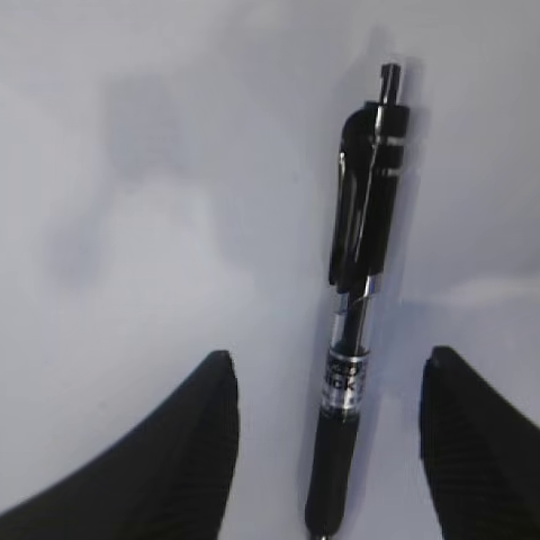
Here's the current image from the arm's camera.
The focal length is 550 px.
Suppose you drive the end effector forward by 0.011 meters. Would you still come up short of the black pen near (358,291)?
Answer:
yes
